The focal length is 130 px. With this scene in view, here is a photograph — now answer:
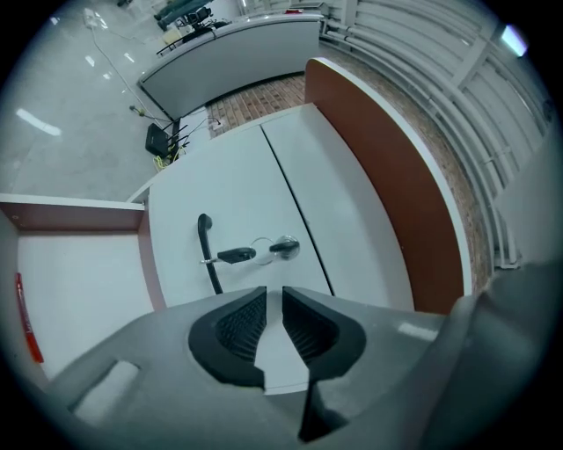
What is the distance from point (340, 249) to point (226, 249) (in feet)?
0.34

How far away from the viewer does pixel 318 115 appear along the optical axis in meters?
0.14

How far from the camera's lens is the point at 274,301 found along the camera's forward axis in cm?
11.9

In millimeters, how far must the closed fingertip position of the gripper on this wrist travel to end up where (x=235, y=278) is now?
47

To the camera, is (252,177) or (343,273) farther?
(252,177)

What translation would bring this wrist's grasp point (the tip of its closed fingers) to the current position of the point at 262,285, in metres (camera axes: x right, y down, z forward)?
(-0.021, 0.003, 0.001)

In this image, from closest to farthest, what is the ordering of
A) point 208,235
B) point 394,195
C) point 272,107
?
point 394,195
point 208,235
point 272,107

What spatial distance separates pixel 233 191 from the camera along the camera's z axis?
0.13 meters

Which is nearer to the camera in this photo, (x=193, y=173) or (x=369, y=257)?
(x=369, y=257)

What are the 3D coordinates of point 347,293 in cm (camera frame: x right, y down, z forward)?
(6.1, 6.4, 10.1)

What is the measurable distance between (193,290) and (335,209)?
164 mm

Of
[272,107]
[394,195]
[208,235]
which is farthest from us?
[272,107]

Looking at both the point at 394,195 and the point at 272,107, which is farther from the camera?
the point at 272,107

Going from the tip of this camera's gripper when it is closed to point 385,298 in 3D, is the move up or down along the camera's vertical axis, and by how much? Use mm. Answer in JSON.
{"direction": "down", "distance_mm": 19}

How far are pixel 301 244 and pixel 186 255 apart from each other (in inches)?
4.68

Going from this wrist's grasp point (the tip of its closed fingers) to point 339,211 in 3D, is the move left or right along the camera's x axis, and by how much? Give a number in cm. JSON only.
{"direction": "right", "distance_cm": 4.9}

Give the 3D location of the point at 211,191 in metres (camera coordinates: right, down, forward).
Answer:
(-0.071, -0.033, 0.133)

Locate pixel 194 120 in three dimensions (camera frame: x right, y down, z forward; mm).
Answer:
(-737, -908, 903)

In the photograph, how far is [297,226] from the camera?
0.382 feet

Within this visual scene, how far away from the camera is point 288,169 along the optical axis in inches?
5.01

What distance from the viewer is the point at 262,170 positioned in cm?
13.0

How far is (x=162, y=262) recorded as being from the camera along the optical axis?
127 millimetres

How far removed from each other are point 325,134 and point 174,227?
0.20 meters

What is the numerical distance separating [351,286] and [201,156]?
21.6cm

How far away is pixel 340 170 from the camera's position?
0.12 meters

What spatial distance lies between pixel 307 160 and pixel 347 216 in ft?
0.23

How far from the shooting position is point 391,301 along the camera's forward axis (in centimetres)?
9.3
